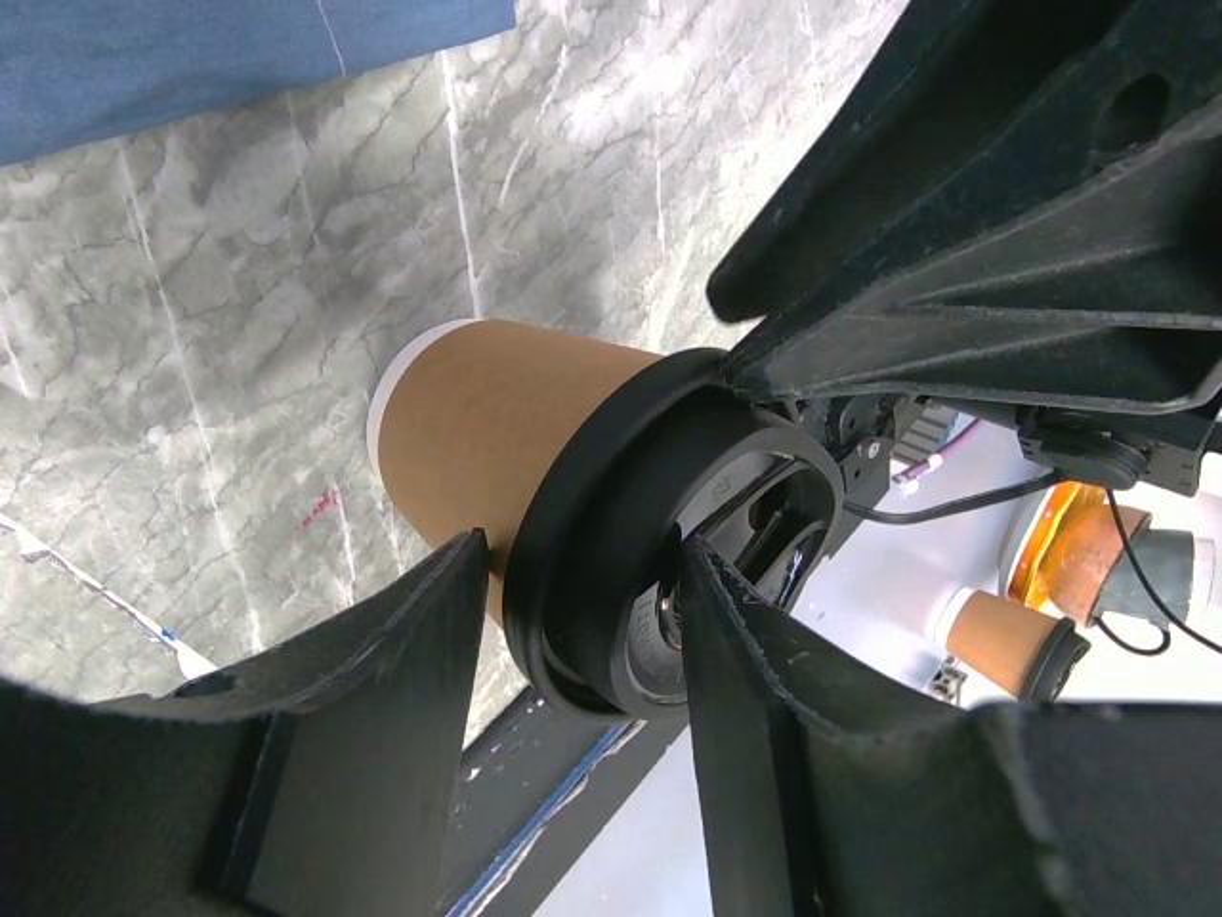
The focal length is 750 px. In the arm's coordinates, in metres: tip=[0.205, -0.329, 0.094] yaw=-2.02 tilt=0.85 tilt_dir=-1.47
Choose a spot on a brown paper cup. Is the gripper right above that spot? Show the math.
Brown paper cup: pixel (482, 402)
Going straight down, the gripper lands at: (578, 552)
Offset right in the picture ≈ 0.003 m
Offset up in the picture ≈ 0.021 m
Picture right, in the arm's axes = (cos(yaw), sin(yaw)) = (cos(-2.02), sin(-2.02)) = (-0.434, -0.901)
Picture up, in the arm's axes = (-sin(yaw), cos(yaw)) = (0.901, -0.434)
Move = offset right · picture right + offset up · picture up = 0.003 · (-0.434, -0.901) + 0.021 · (0.901, -0.434) = (0.018, -0.012) m
Target = tip + move = (0.205, -0.329) + (0.018, -0.012) = (0.223, -0.341) m
Distance to move = √(0.018² + (-0.012)²) = 0.022 m
Lined up (within 0.02 m)? 0.022 ≥ 0.02, so no
